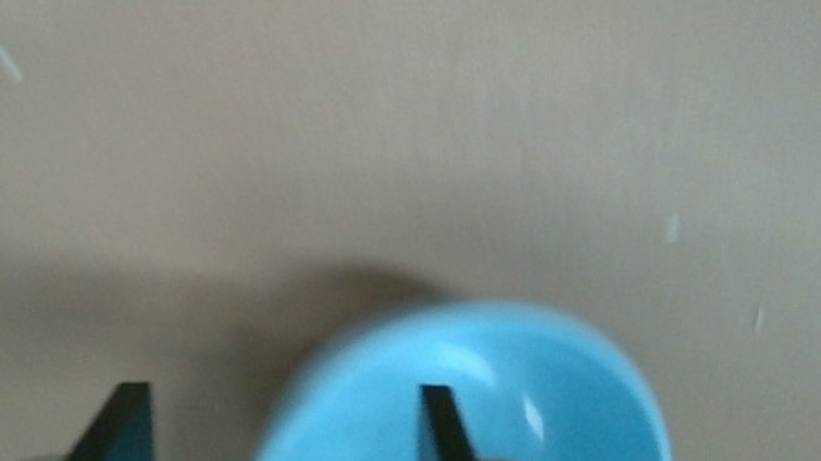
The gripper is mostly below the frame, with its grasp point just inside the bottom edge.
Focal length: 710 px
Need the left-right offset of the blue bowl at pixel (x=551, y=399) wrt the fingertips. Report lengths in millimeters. 86 millimeters to the right
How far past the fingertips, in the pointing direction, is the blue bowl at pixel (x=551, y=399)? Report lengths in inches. 2.9 inches
